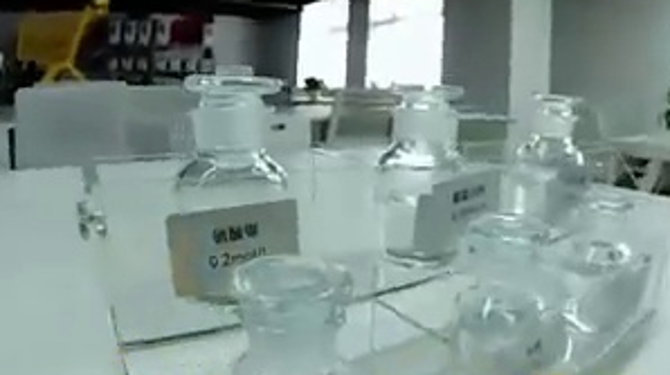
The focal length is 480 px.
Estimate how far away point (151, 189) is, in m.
0.15
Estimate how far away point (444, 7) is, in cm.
526.9
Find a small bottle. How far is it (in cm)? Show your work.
Location: (421, 158)
Edges: (420, 88), (420, 263)
Apparent span = 263 − 88 = 175 px
Physical span ≈ 8.5 cm
Distance from the camera = focal length × physical span / apparent span = 480 × 8.5 / 175 = 23.3 cm
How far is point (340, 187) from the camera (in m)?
0.20
